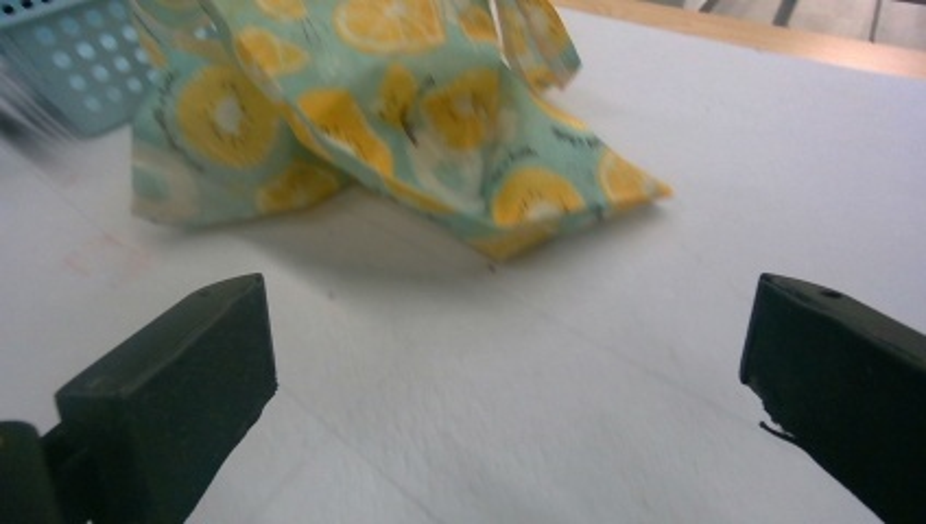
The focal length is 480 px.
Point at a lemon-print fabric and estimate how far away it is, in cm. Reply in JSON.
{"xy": [319, 92], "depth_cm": 18.6}
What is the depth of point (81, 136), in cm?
33.6
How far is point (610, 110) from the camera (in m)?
0.311
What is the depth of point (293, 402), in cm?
19.0
